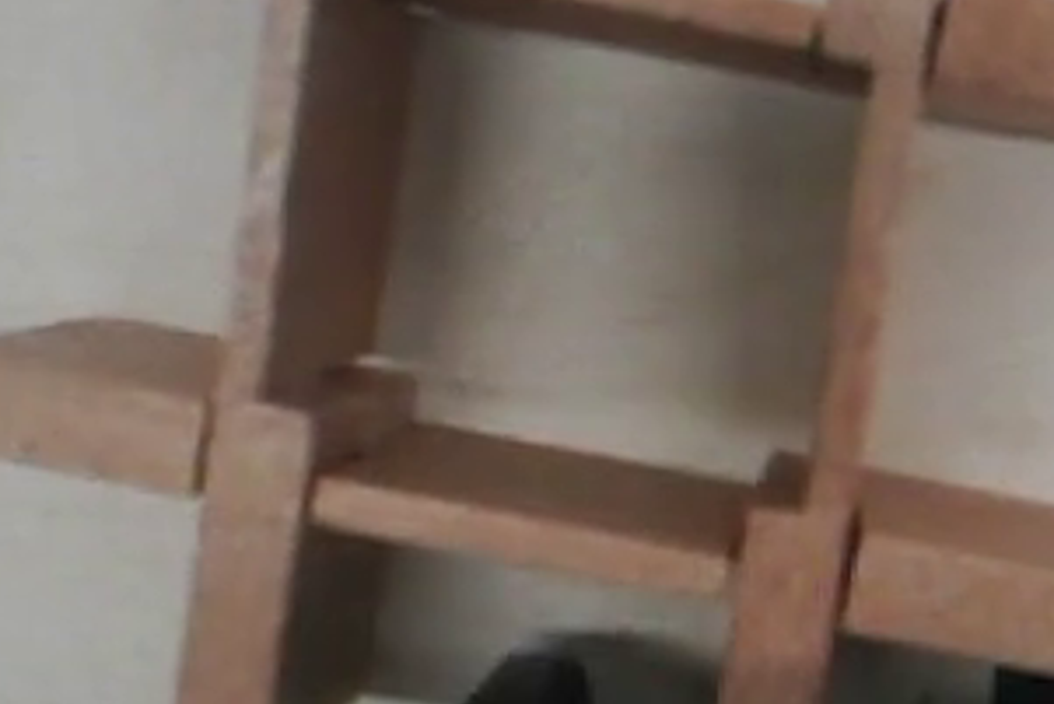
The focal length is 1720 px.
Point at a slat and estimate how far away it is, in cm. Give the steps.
Pixel: (442, 488)
Endpoints: (341, 469), (733, 544)
Size in the image = sqrt((733 - 341)^2 + (544 - 469)^2) = 399 px
True size ≈ 2.5 cm
Depth = focal length * true size / size in the image = 1720 * 2.5 / 399 = 10.8 cm
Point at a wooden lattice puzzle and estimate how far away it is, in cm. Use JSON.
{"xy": [281, 422], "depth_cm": 10.1}
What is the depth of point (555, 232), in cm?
12.5
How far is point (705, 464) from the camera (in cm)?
12.6
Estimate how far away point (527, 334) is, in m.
0.126
